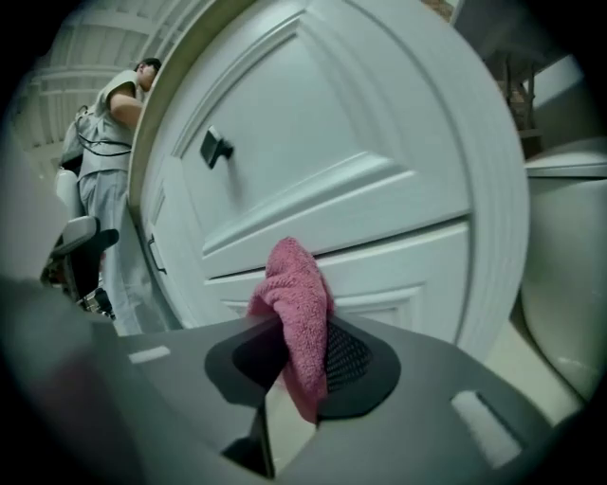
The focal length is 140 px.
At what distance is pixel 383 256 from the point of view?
0.081m

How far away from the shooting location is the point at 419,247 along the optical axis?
71 mm

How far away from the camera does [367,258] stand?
8.6 centimetres

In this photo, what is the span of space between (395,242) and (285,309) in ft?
0.262

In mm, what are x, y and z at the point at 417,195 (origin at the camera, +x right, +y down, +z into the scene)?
(61, -25, 64)

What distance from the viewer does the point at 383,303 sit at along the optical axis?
91mm

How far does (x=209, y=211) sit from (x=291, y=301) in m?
0.137

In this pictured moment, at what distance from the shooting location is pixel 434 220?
6.3 centimetres

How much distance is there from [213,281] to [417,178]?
0.240m

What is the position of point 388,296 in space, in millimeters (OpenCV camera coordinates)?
(58, 38, 88)

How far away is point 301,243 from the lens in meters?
0.102

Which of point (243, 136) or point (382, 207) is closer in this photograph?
point (382, 207)

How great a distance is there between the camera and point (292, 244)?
4.00 inches

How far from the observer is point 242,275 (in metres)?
0.145

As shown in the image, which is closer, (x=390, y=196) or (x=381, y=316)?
(x=390, y=196)

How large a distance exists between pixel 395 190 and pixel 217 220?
16.3 centimetres

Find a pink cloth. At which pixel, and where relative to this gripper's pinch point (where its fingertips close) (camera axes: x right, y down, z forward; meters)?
(300, 303), offset (0.004, -0.014, -0.022)

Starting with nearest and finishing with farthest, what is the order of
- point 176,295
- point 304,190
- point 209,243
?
point 304,190 < point 209,243 < point 176,295
